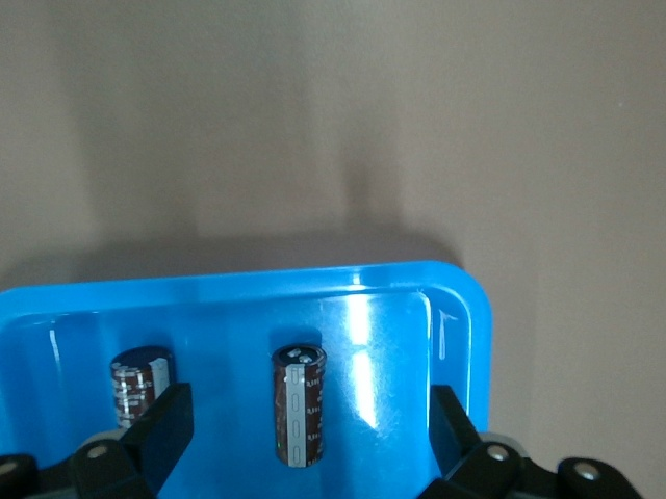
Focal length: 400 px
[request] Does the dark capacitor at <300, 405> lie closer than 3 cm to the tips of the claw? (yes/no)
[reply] No
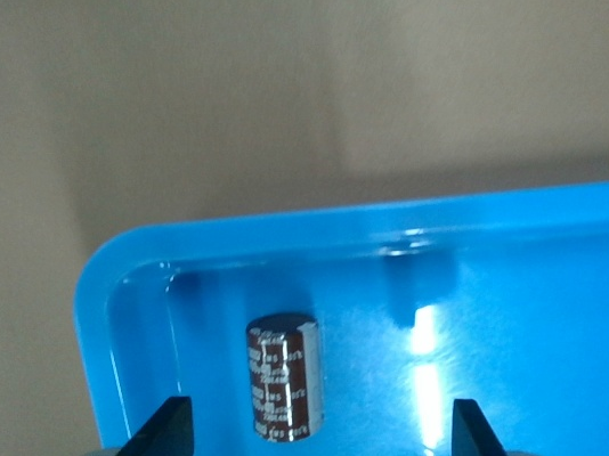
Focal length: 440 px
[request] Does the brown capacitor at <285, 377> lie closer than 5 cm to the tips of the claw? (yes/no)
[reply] Yes
